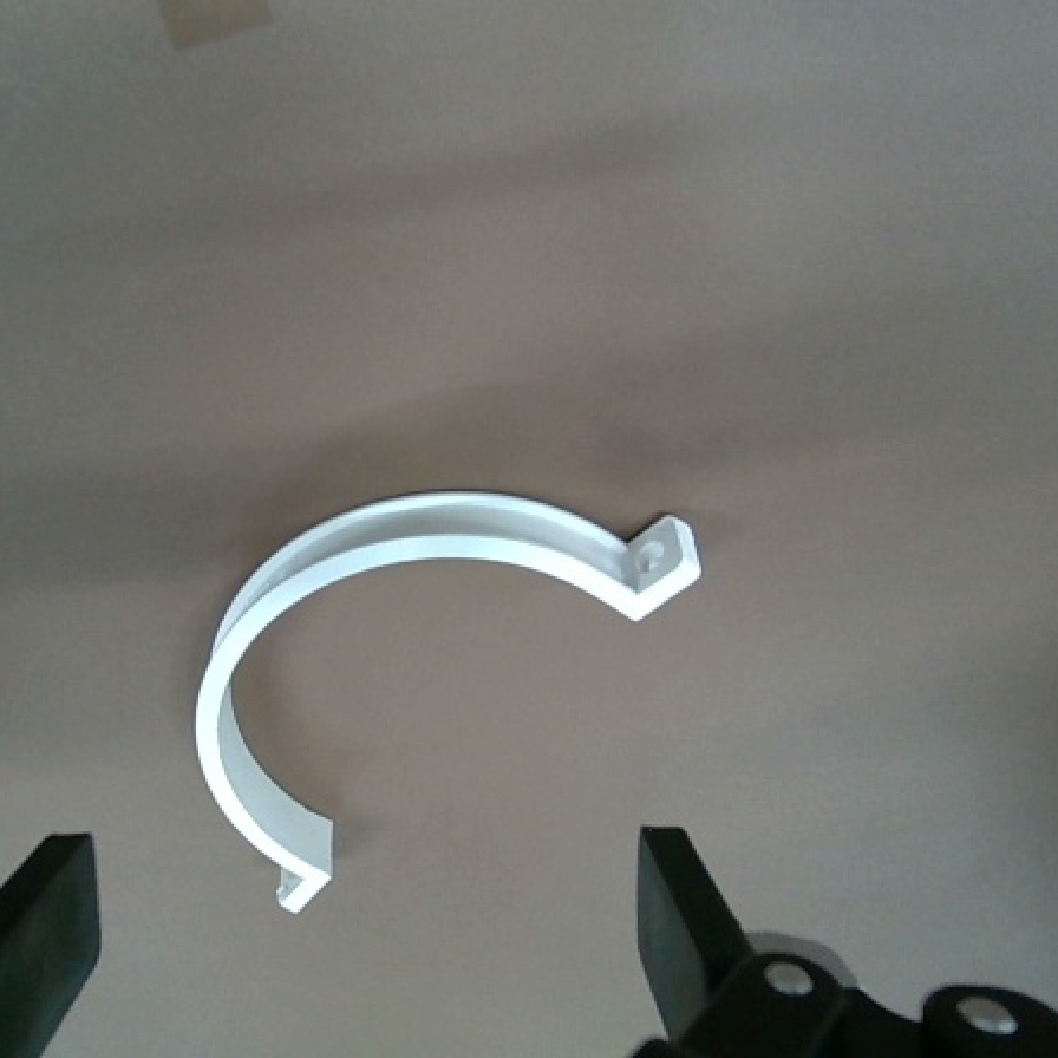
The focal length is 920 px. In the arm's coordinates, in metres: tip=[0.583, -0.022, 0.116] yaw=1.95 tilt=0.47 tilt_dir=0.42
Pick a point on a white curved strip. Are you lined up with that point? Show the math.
White curved strip: pixel (636, 575)
Going straight down, the gripper lands at: (381, 524)
Gap right in the image ≈ 0.073 m
Gap up in the image ≈ -0.019 m
Image right, in the arm's axes = (cos(yaw), sin(yaw)) = (cos(1.95), sin(1.95)) = (-0.370, 0.929)
Image up, in the arm's axes = (-sin(yaw), cos(yaw)) = (-0.929, -0.370)
Move = gap right × image right + gap up × image up = 0.073 × (-0.370, 0.929) + (-0.019) × (-0.929, -0.370) = (-0.009, 0.075) m
Target = tip + move = (0.583, -0.022) + (-0.009, 0.075) = (0.574, 0.053) m
Distance to move = √((-0.009)² + 0.075²) = 0.076 m
Lined up (within 0.02 m)? 0.076 ≥ 0.02, so no
